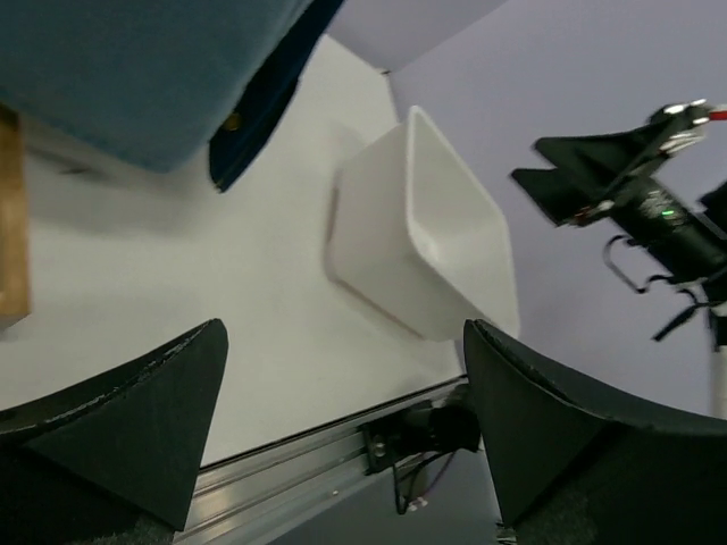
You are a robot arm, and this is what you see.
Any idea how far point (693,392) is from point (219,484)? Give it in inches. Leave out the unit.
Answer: 29.7
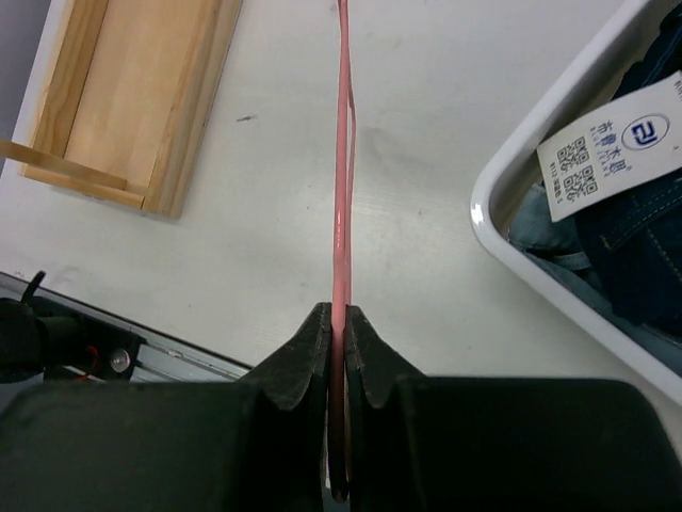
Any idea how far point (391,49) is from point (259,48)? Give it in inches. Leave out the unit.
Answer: 6.8
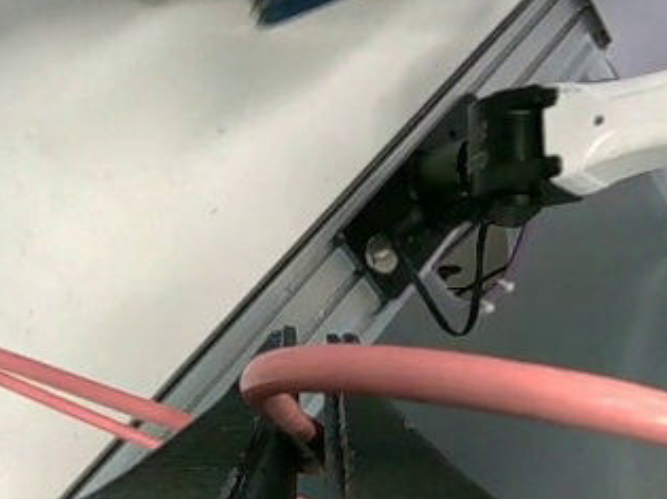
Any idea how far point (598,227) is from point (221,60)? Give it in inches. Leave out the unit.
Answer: 16.2
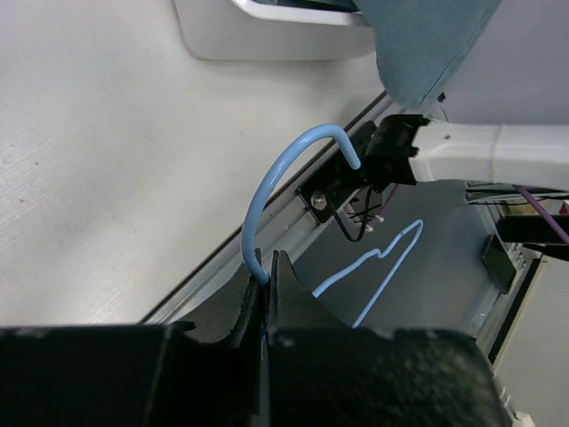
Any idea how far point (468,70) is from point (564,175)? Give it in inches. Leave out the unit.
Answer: 15.0
